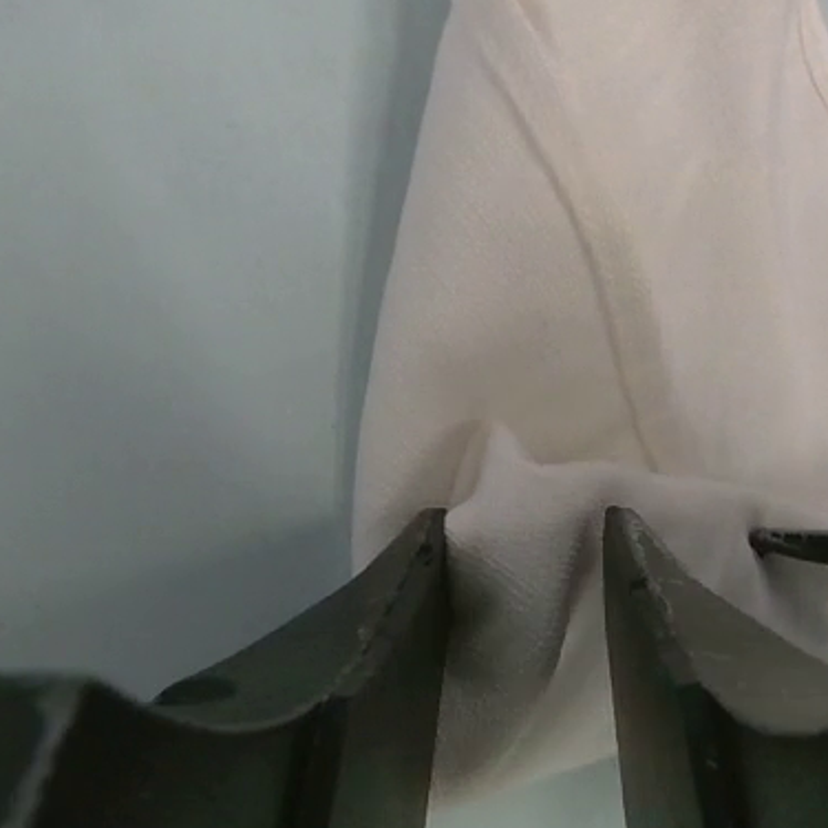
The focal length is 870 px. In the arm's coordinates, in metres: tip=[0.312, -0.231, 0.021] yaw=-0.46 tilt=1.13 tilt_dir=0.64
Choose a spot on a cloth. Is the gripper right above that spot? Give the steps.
Cloth: pixel (650, 308)
Where the gripper would land: (522, 529)
Offset right in the image ≈ 0.048 m
Offset up in the image ≈ 0.046 m
Image right, in the arm's axes = (cos(yaw), sin(yaw)) = (cos(-0.46), sin(-0.46)) = (0.896, -0.444)
Image up, in the arm's axes = (-sin(yaw), cos(yaw)) = (0.444, 0.896)
Move = offset right × image right + offset up × image up = 0.048 × (0.896, -0.444) + 0.046 × (0.444, 0.896) = (0.063, 0.020) m
New position = tip + move = (0.312, -0.231) + (0.063, 0.020) = (0.375, -0.211) m
Distance to move = √(0.063² + 0.020²) = 0.066 m
Lined up (within 0.02 m)? 0.066 ≥ 0.02, so no
